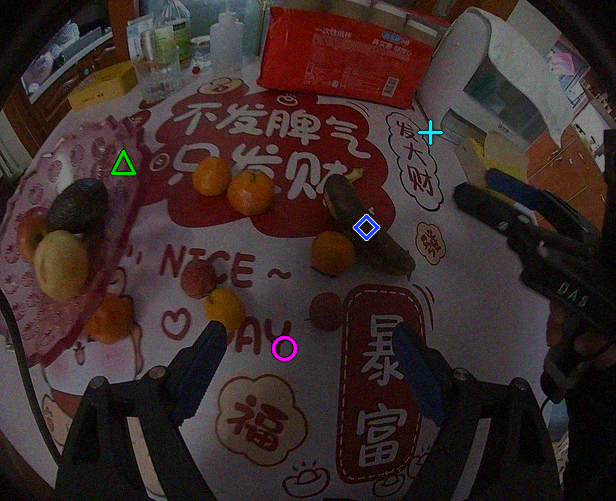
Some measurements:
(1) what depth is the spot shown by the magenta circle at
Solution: 19.3cm
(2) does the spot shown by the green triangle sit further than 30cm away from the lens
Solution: no
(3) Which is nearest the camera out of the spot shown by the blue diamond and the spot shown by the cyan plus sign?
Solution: the spot shown by the blue diamond
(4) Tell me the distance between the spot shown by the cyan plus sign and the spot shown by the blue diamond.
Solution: 32.1cm
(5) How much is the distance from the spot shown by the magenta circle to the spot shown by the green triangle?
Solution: 25.0cm
